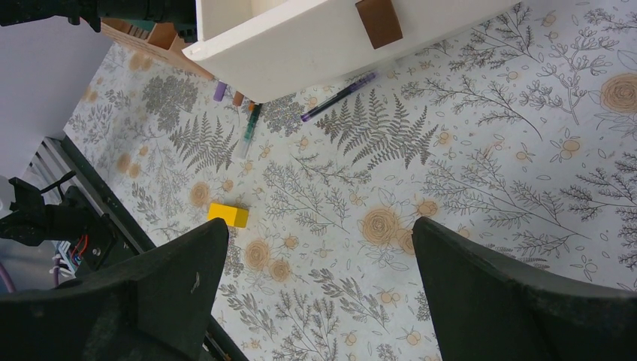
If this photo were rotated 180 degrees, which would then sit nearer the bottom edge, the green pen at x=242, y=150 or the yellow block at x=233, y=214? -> the green pen
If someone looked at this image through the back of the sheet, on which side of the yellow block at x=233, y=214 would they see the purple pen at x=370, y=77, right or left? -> left
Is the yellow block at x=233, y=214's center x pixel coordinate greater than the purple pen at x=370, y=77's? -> no
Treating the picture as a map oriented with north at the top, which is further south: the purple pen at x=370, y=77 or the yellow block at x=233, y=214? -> the yellow block
